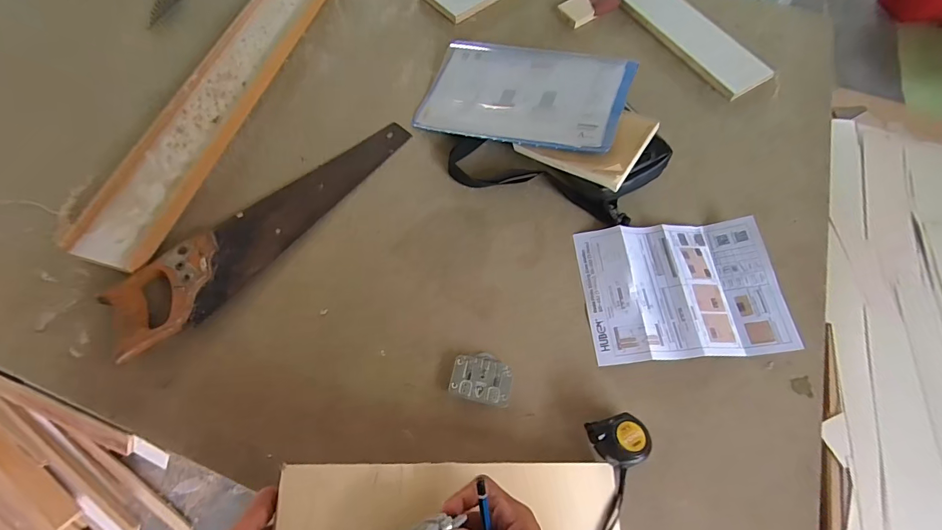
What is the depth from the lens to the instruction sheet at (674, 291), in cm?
62.7
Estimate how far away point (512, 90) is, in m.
0.743
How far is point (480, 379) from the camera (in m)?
0.567
